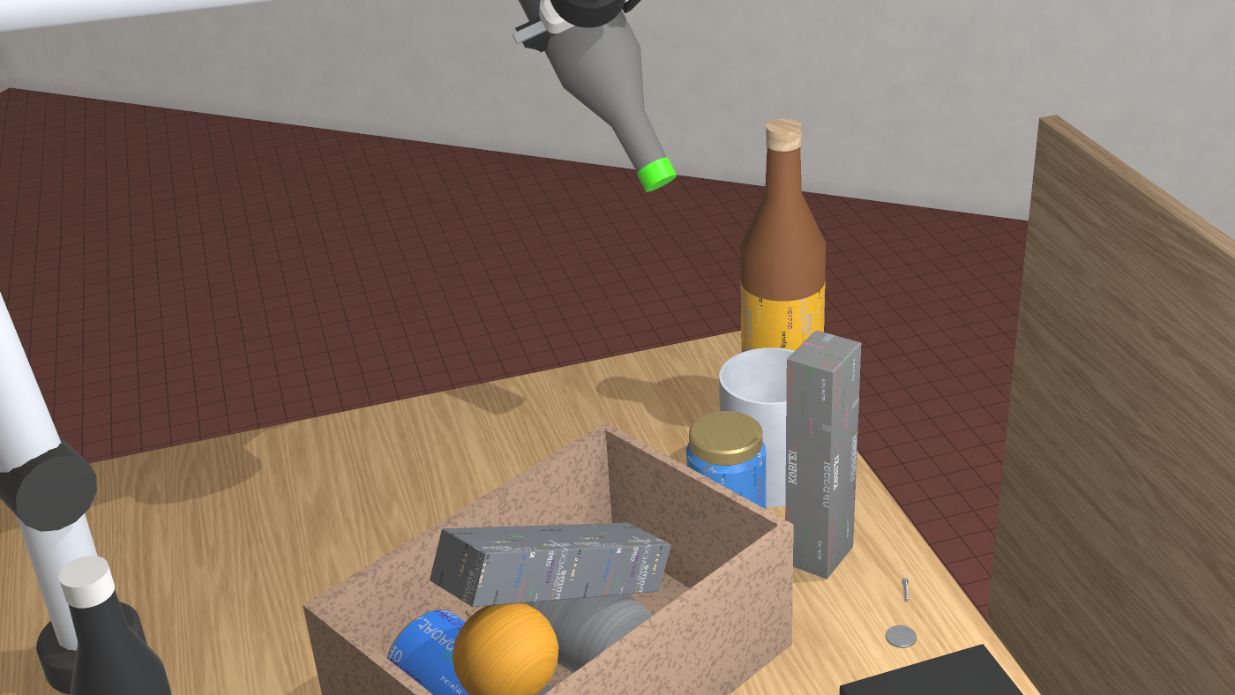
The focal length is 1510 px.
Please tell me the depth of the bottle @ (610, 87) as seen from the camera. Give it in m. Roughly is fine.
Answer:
1.3m or so.
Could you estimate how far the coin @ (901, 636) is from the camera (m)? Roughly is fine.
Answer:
Somewhere near 1.2m.
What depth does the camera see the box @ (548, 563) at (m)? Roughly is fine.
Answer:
Somewhere near 1.0m.
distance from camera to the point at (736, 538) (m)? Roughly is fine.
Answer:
Maybe 1.2m.
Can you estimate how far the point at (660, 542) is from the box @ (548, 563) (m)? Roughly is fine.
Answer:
roughly 0.1m
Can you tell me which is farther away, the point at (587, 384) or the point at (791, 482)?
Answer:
That's the point at (587, 384).
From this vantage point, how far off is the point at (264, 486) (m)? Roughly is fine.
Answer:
Looks like 1.4m.
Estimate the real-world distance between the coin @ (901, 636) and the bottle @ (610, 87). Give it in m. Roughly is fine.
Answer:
Around 0.5m, point to point.
